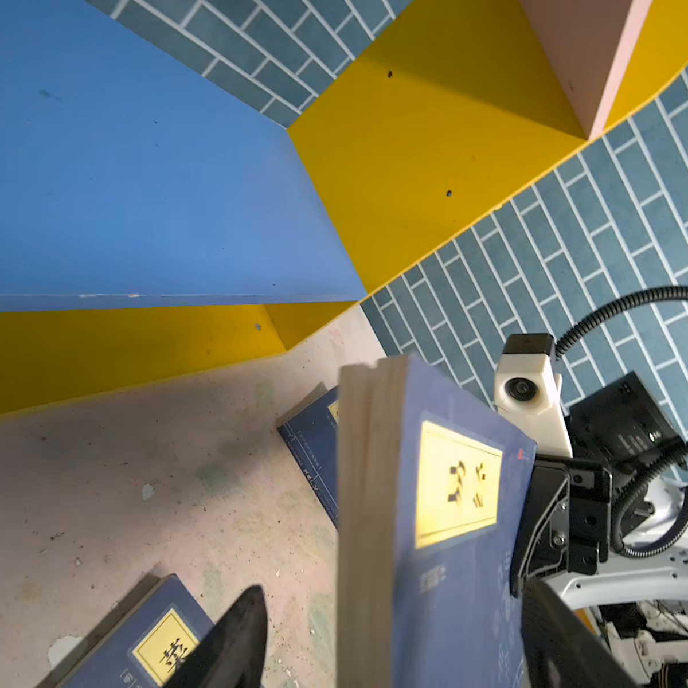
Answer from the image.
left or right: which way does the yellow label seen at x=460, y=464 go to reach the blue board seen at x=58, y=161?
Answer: left
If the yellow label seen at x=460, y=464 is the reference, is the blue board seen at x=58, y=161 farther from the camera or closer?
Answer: farther
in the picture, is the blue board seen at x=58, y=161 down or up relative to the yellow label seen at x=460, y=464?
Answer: up
